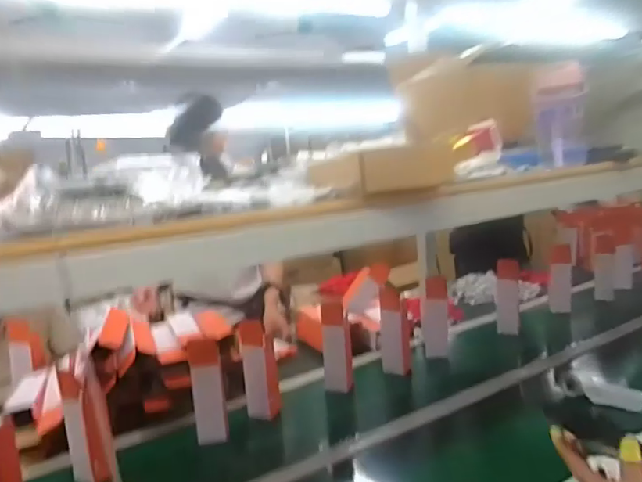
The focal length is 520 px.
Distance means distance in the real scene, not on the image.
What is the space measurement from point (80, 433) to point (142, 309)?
1.640ft

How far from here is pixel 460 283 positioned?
6.940 feet

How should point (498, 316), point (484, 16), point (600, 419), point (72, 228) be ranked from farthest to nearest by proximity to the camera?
1. point (498, 316)
2. point (484, 16)
3. point (600, 419)
4. point (72, 228)

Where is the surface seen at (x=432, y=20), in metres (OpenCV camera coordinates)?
(0.321, -0.638, 1.502)

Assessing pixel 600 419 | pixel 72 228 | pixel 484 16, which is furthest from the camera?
pixel 484 16

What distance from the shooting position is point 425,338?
4.977 ft

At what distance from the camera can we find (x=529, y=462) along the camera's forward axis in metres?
1.677

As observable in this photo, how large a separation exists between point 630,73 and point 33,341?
4.851 feet

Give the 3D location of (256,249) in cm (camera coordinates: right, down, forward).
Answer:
(-21.0, 2.7, 168.8)

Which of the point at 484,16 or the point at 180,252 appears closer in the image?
the point at 484,16

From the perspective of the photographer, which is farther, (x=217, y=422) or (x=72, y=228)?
(x=217, y=422)

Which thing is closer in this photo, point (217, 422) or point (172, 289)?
point (217, 422)

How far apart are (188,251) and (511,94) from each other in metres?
1.085

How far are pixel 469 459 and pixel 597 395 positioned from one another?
665 millimetres

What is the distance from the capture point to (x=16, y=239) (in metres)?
0.441

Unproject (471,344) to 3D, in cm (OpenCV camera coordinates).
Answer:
(48.5, 33.4, 167.8)

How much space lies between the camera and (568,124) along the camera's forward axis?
90.2cm

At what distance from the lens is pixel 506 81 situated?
1095 millimetres

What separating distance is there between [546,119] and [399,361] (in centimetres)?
73.7

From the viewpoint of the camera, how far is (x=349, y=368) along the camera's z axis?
1.311m

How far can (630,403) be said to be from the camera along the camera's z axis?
3.764 feet

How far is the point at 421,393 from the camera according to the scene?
5.051 ft

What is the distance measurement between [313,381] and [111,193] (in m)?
0.923
